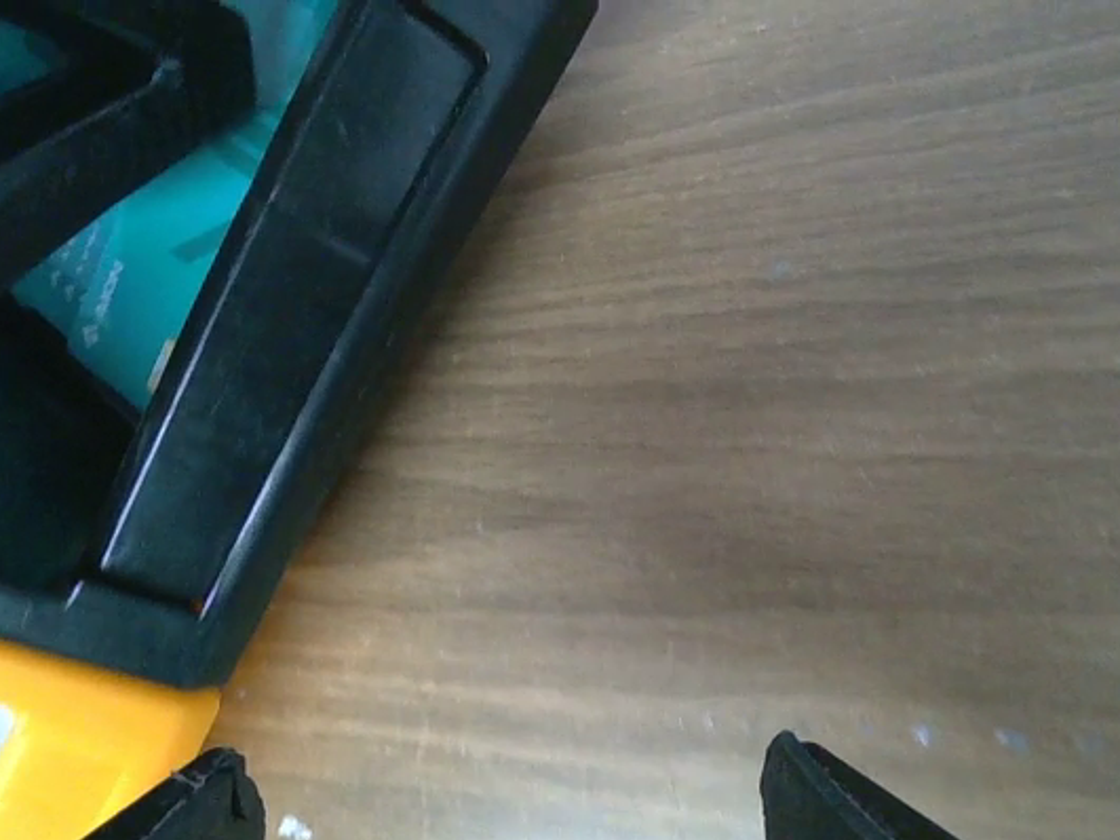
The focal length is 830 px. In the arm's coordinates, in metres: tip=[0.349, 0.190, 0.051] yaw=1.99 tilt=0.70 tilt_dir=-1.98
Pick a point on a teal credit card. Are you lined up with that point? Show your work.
Teal credit card: pixel (119, 290)
Spot straight below the gripper: (638, 725)
Gap right in the image ≈ -0.098 m
Gap up in the image ≈ 0.080 m
Image right, in the arm's axes = (cos(yaw), sin(yaw)) = (cos(1.99), sin(1.99)) = (-0.407, 0.913)
Image up, in the arm's axes = (-sin(yaw), cos(yaw)) = (-0.913, -0.407)
Move = gap right × image right + gap up × image up = -0.098 × (-0.407, 0.913) + 0.080 × (-0.913, -0.407) = (-0.033, -0.122) m
Goal = tip + move = (0.349, 0.190) + (-0.033, -0.122) = (0.316, 0.068) m
Length of the move = √((-0.033)² + (-0.122)²) = 0.126 m
Lined up (within 0.02 m)? 0.126 ≥ 0.02, so no
